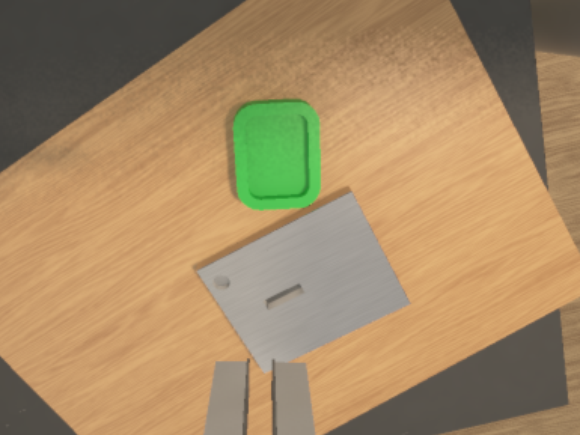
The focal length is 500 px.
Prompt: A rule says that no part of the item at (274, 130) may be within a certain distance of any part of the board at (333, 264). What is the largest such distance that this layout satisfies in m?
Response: approximately 0.007 meters

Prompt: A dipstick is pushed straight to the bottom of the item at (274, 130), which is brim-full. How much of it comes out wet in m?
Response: approximately 0.008 meters

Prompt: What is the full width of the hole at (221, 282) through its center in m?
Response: approximately 0.014 meters

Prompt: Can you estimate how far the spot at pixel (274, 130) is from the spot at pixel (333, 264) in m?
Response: approximately 0.120 meters

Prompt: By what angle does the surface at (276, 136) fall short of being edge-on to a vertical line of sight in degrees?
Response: approximately 90°

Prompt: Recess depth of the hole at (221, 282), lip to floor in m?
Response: approximately 0.006 meters

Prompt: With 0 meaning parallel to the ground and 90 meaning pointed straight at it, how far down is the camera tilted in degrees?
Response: approximately 67°

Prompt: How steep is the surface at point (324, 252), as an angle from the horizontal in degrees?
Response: approximately 0°

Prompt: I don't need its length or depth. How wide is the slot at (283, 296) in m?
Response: approximately 0.010 meters

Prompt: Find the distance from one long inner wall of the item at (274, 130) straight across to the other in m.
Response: approximately 0.046 meters

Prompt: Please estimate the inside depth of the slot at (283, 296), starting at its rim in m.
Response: approximately 0.010 meters

